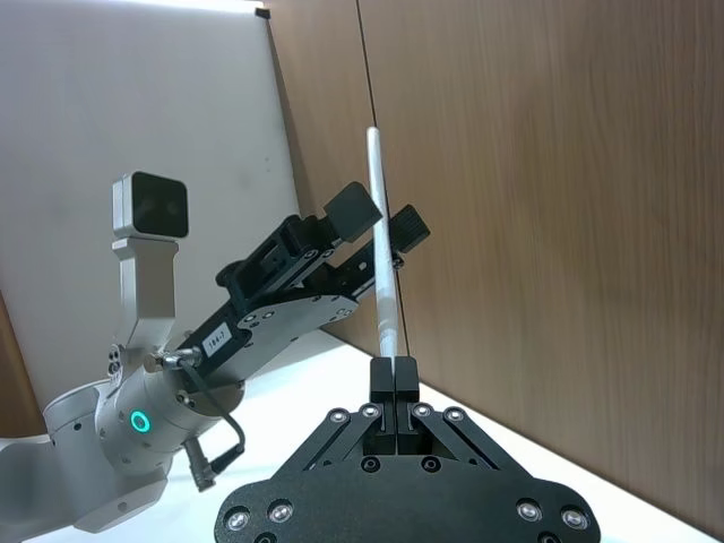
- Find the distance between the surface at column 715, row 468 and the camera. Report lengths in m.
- 0.308 m
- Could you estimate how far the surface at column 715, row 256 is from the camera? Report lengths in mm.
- 270 mm
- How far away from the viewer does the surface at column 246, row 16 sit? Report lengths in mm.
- 842 mm
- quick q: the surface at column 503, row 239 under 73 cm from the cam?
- yes
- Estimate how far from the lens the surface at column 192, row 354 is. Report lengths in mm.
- 243 mm
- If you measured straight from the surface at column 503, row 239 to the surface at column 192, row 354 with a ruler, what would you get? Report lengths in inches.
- 11.7 in
